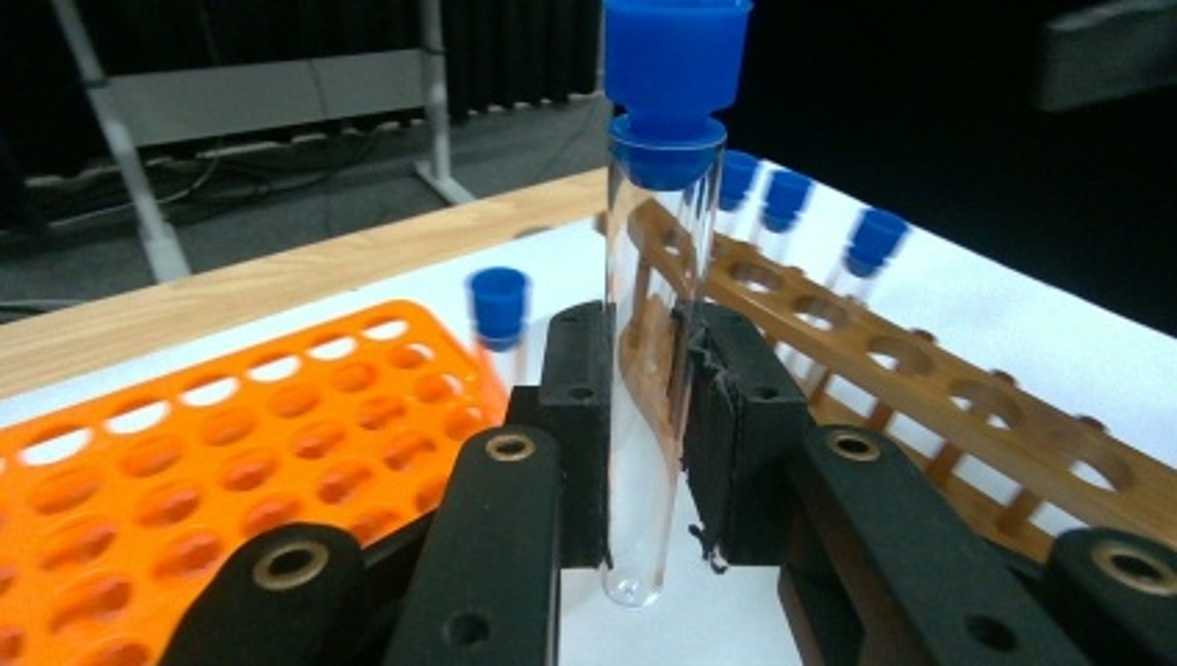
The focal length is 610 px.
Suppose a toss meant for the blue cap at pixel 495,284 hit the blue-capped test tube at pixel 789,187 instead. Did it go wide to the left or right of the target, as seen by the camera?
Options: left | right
right
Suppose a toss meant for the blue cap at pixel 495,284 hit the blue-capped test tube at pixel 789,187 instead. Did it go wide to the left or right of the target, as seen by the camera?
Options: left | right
right
